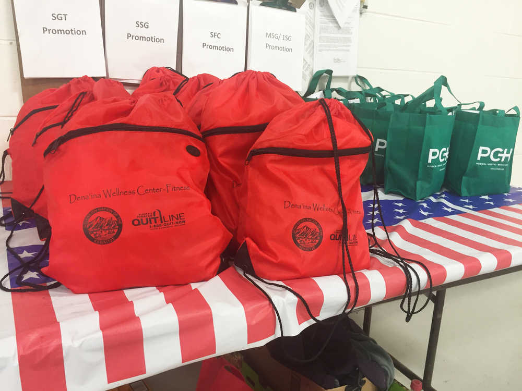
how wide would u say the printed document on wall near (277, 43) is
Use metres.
0.20 m.
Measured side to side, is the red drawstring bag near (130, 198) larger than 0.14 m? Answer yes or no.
Yes.
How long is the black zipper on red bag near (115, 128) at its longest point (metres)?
0.29 m.
